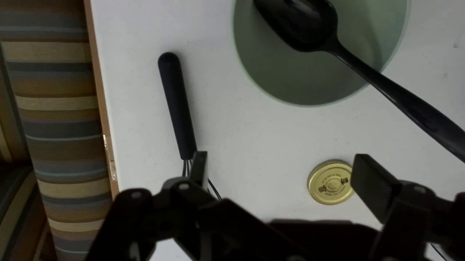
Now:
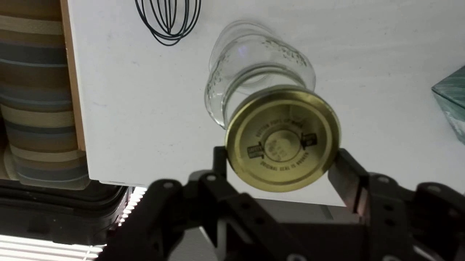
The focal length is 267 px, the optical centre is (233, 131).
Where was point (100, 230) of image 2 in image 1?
out of view
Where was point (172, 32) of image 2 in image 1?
hidden
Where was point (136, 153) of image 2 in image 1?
out of view
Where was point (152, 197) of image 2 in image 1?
on the gripper
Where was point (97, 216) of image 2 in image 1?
out of view
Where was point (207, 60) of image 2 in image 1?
hidden
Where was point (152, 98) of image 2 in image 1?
out of view
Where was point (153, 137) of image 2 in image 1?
out of view
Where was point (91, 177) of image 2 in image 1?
out of view
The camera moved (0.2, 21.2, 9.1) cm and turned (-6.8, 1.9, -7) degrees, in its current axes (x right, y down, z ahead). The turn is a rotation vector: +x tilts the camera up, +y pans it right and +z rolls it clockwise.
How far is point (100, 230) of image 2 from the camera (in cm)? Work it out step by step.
In image 1: out of view, so can't triangulate
Estimated depth ≈ 76.0 cm
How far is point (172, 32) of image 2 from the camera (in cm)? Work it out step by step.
In image 1: hidden, so can't triangulate
Estimated depth ≈ 31.1 cm
